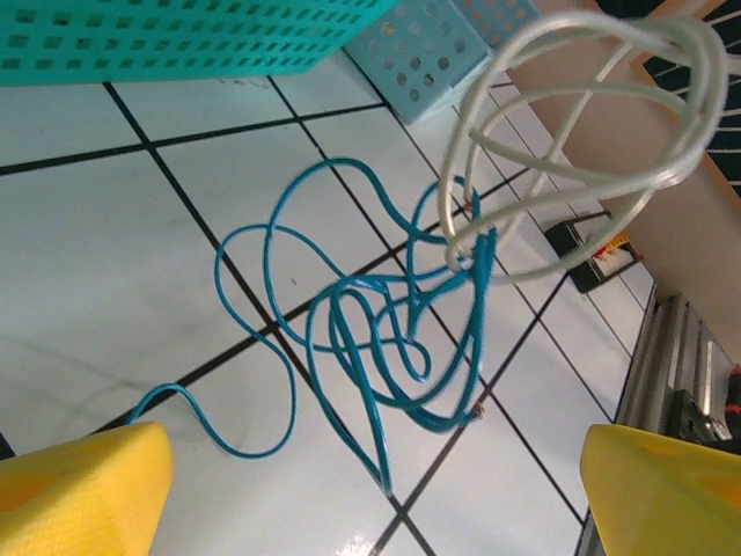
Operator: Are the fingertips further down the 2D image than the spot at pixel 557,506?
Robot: no
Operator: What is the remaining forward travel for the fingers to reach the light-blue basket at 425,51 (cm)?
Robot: 28.4cm
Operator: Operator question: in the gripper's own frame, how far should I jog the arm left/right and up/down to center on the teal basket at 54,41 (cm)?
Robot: 11.2cm left; 7.7cm up
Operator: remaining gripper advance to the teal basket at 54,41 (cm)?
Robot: 11.1cm
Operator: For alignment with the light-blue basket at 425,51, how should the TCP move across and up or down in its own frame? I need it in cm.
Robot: 3.6cm right; 7.4cm up
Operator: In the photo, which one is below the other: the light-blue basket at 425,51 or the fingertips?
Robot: the fingertips
